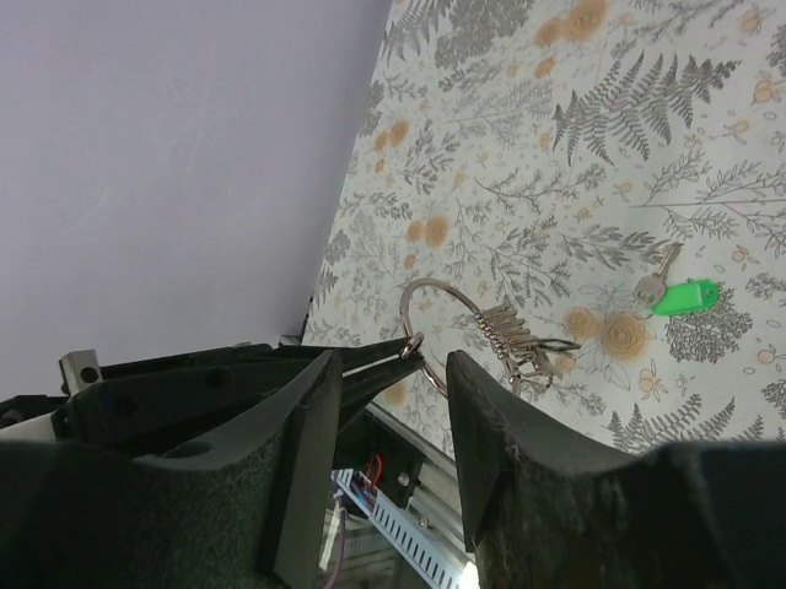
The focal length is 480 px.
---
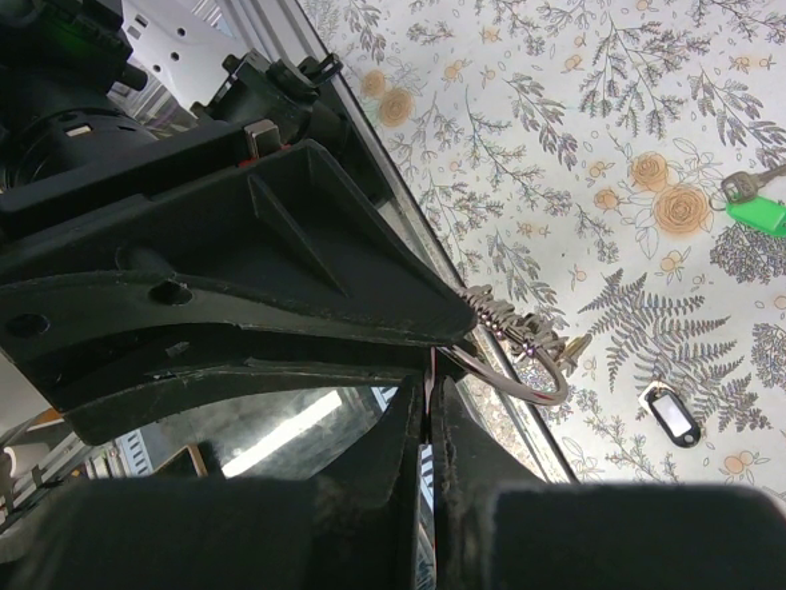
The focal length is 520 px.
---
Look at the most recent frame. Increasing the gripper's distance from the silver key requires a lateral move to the left.
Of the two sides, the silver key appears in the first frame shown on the right.
